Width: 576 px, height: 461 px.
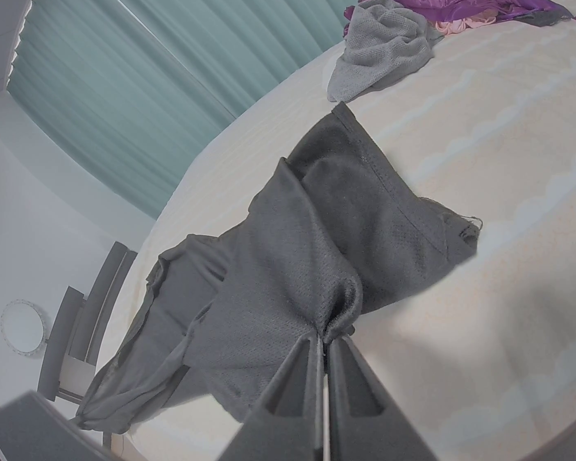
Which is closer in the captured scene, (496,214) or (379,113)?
(496,214)

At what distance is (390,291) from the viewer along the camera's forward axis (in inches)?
4.24

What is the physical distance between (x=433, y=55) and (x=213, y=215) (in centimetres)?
45.5

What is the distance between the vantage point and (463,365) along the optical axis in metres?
0.067

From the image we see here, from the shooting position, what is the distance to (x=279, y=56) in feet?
3.814

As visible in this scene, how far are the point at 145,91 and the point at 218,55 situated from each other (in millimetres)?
652

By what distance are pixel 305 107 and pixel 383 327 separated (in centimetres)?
43.3

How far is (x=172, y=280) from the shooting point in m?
0.361

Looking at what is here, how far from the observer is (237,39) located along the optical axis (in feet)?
3.532

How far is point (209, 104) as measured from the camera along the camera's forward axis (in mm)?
1413

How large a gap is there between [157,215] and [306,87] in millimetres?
2371

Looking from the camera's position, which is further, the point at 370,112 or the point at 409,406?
the point at 370,112

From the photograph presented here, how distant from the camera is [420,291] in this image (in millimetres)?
99

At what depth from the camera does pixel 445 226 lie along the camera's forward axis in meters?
0.095

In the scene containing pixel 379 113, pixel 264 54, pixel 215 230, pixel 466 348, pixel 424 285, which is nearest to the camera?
pixel 466 348

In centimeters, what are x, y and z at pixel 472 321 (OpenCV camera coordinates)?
(8.6, 4.5, 7.3)

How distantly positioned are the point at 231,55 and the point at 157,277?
146.2 centimetres

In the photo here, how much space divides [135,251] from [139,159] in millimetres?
952

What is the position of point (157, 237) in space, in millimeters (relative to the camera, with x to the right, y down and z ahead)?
(-461, 26, 697)

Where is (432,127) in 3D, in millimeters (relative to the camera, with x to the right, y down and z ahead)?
(127, -94, 151)

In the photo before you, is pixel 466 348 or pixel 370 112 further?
pixel 370 112

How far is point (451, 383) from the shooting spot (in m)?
0.066

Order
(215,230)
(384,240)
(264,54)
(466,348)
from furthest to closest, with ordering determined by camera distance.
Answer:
(264,54) → (215,230) → (384,240) → (466,348)
